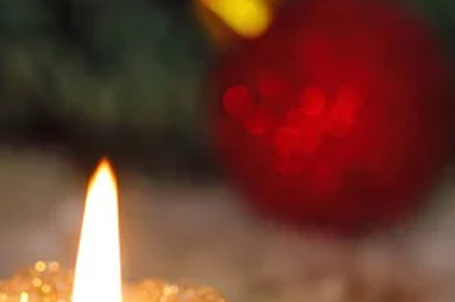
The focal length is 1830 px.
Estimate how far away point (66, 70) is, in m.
0.318
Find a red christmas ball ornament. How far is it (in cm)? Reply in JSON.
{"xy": [337, 112], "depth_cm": 29.1}
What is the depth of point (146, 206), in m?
0.321
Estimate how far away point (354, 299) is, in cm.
28.2
